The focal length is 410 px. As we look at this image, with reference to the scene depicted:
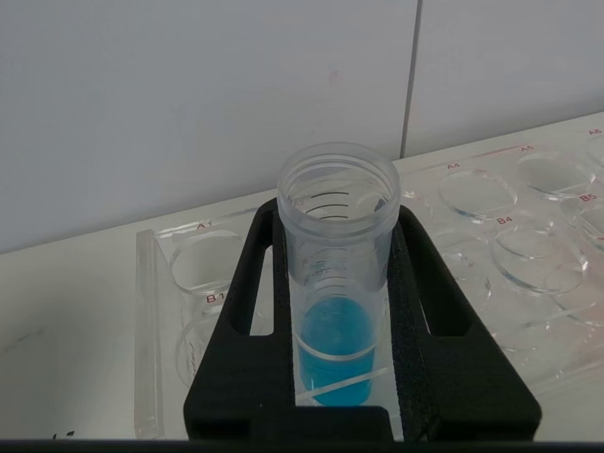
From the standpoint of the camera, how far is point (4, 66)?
20.2 centimetres

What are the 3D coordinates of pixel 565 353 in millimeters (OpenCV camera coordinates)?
(131, 63, 202)

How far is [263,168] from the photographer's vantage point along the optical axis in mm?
294

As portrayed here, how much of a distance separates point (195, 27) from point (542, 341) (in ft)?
0.801

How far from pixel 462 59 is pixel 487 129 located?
76mm

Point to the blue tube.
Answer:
(336,270)

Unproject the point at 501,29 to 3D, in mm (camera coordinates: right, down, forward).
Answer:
(135, -133, 273)

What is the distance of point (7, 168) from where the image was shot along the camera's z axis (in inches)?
9.38

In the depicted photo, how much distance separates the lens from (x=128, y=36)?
8.25 inches

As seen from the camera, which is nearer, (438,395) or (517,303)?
(438,395)

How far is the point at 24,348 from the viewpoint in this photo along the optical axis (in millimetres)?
236

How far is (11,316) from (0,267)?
0.047 meters

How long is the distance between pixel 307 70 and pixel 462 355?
218 mm

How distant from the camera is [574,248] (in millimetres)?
251

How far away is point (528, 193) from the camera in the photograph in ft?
0.944

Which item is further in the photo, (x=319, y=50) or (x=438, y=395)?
(x=319, y=50)

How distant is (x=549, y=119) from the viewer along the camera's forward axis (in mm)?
350

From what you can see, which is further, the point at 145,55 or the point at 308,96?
the point at 308,96
